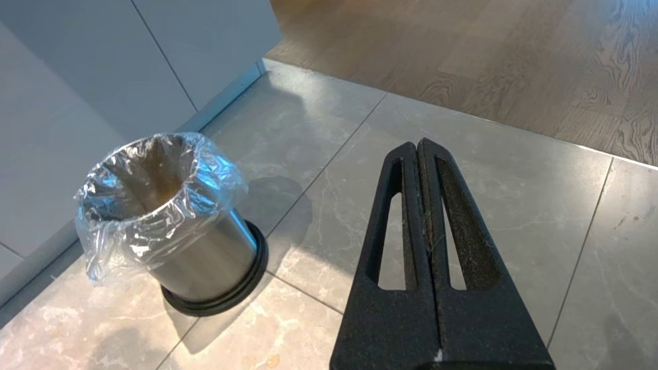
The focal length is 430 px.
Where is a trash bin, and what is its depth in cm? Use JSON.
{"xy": [170, 224], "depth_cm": 62.3}
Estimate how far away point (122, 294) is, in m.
0.88
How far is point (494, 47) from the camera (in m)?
1.24
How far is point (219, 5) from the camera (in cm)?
101.6
